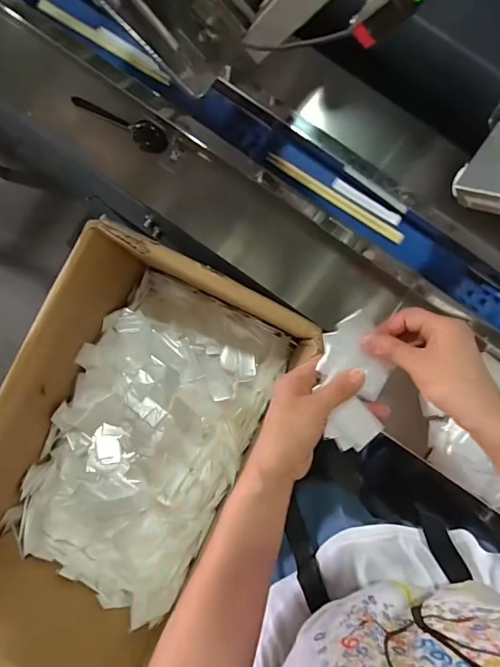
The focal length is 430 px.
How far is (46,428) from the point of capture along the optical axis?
633 millimetres

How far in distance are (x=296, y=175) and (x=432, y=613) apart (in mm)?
461

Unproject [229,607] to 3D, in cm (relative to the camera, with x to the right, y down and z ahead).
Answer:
(-1.6, 21.5, 33.7)

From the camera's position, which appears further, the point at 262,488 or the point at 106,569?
the point at 106,569

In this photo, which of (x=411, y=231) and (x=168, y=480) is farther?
(x=168, y=480)

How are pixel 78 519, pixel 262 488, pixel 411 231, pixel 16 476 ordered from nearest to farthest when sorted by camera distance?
pixel 262 488 → pixel 411 231 → pixel 16 476 → pixel 78 519

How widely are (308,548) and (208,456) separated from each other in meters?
0.23

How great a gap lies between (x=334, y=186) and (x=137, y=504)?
1.795 ft

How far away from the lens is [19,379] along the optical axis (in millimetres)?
499

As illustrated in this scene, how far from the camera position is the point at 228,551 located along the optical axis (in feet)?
1.12

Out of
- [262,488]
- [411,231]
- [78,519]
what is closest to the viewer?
[262,488]

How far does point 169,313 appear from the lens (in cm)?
68.0

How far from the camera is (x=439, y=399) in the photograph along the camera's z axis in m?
0.35

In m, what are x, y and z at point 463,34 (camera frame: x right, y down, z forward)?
(0.239, -0.334, 0.478)

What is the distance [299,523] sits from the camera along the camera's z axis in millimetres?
505

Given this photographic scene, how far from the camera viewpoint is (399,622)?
0.28 meters

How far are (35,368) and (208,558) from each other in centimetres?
31.9

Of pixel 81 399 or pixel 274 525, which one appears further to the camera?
pixel 81 399

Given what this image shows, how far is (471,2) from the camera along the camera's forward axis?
45.8 cm

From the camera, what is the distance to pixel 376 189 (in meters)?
0.52

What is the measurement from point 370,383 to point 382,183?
0.26 meters

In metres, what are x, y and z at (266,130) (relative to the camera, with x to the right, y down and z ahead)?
(0.020, -0.249, 0.524)

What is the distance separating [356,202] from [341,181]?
1.21 inches
